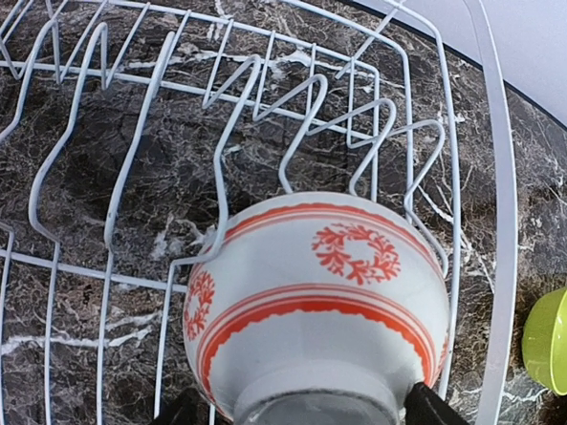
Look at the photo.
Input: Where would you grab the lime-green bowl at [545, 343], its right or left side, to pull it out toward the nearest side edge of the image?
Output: right
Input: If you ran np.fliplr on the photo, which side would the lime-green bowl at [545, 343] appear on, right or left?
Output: left
